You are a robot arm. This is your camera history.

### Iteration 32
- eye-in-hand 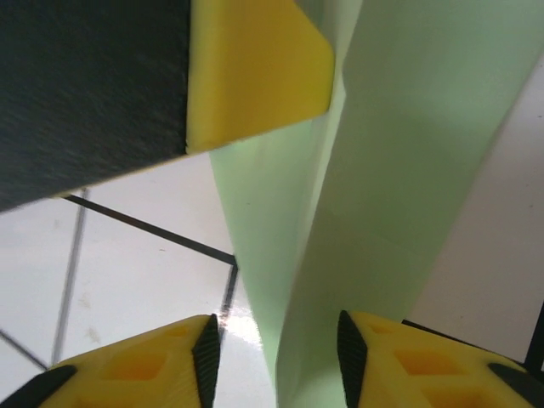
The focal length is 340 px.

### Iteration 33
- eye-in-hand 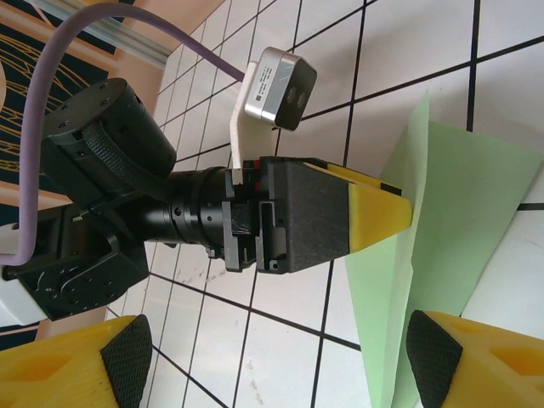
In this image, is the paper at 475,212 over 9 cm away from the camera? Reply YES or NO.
YES

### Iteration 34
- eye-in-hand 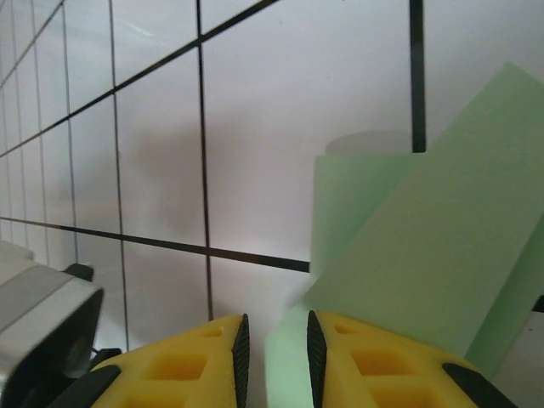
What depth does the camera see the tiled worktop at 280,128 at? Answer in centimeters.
12.6
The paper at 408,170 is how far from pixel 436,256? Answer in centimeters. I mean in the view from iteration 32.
2.8
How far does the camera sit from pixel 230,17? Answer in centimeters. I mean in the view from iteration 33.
56.5
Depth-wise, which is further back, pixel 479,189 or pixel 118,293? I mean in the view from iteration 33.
pixel 118,293
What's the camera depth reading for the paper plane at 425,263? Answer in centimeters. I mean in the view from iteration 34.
8.6
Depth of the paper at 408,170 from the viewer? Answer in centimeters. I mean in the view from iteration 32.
10.7
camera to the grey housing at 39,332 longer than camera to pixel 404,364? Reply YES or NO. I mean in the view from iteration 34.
YES
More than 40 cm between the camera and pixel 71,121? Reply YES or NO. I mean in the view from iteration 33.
NO
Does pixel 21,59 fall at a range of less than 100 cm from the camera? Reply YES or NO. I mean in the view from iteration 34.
YES
